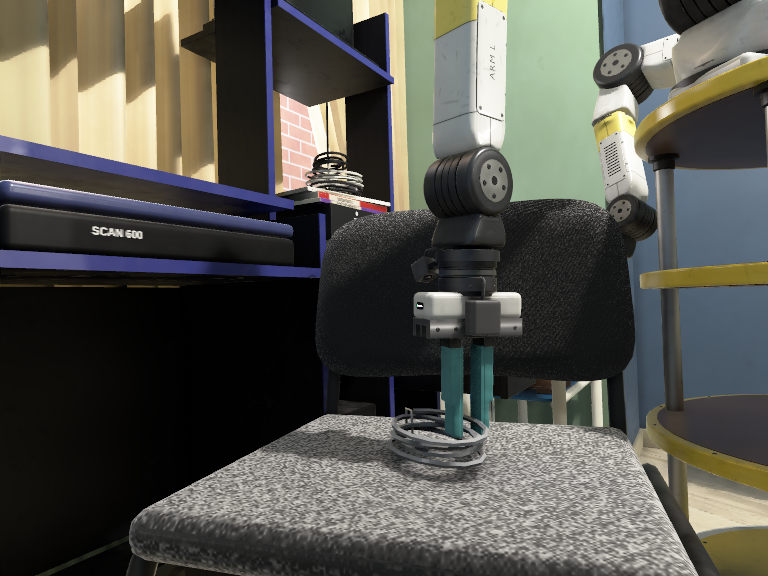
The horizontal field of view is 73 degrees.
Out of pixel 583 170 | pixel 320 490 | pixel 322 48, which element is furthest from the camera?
pixel 583 170

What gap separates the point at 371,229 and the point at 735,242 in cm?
178.2

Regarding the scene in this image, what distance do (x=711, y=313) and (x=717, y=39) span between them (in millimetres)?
1611

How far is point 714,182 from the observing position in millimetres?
2028

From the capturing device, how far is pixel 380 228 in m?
0.86

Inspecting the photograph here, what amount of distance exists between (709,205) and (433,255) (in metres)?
1.72

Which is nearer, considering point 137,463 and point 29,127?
point 29,127

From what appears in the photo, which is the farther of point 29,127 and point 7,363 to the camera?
point 29,127

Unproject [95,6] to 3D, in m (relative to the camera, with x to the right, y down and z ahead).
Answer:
(-0.589, -0.575, 1.058)

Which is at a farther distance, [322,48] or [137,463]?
[322,48]

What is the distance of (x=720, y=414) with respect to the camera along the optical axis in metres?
0.83

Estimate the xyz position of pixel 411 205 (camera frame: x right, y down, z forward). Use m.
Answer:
(0.113, -0.339, 2.129)

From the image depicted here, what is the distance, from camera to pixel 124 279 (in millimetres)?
800

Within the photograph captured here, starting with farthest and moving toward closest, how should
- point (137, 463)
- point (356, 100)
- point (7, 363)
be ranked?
1. point (356, 100)
2. point (137, 463)
3. point (7, 363)

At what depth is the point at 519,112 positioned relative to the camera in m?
1.85

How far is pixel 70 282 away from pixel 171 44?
0.64 m

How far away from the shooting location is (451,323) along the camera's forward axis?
0.54 m

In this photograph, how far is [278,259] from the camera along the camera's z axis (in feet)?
2.80

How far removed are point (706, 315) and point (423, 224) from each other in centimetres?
170.7

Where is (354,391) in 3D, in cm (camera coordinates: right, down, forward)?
(-6.7, 23.4, 116.8)

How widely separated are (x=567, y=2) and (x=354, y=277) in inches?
57.89

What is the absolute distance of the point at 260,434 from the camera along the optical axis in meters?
1.00

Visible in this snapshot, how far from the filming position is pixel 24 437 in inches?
33.57
